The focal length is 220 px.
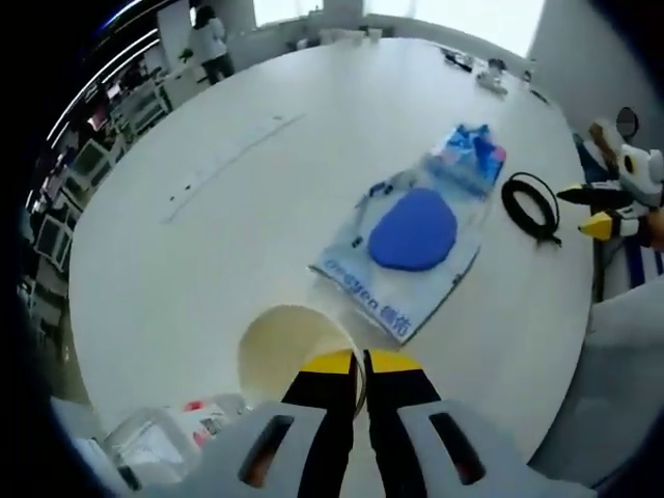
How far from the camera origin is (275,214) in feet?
0.770

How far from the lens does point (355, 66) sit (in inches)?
18.74

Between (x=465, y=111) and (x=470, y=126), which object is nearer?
(x=470, y=126)

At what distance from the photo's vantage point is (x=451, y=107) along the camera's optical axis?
0.368m

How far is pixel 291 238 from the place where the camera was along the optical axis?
221 millimetres

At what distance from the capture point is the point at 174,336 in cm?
17.2

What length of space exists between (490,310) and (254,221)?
0.892 feet

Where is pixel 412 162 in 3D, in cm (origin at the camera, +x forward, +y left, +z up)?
(27.3, -7.9, 12.8)

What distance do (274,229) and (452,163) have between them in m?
0.231

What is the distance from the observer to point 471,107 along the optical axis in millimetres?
382

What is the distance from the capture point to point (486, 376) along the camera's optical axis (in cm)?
16.0

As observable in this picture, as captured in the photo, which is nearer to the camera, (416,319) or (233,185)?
(416,319)

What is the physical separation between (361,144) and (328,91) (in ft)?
0.746

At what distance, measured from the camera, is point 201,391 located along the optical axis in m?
0.150

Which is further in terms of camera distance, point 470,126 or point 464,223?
point 470,126

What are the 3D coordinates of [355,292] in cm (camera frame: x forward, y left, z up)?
(17.6, -0.1, -2.9)

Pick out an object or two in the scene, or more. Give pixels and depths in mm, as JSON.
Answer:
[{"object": "cup", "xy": [296, 352], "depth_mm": 110}]

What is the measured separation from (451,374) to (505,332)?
0.243ft
